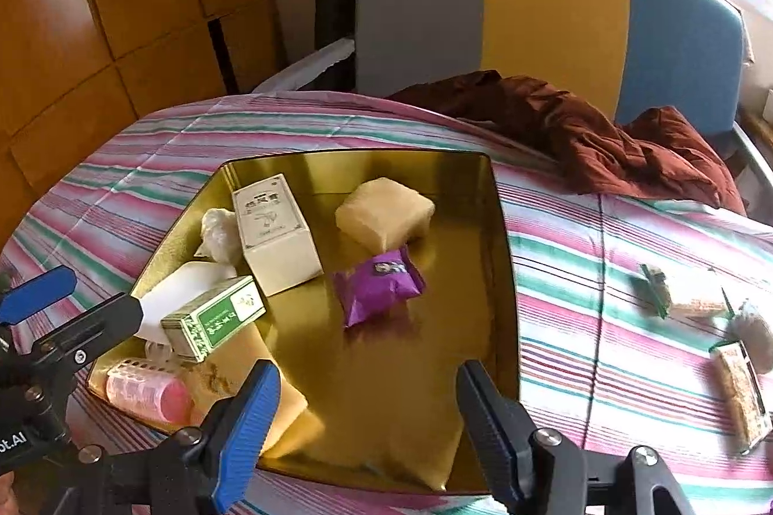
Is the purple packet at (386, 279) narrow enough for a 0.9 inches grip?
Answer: No.
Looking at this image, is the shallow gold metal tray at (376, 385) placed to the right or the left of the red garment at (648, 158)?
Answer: left
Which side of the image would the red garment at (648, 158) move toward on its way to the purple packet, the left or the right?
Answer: left
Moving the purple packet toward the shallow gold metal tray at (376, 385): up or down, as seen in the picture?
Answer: down
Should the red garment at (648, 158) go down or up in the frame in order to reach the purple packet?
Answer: down
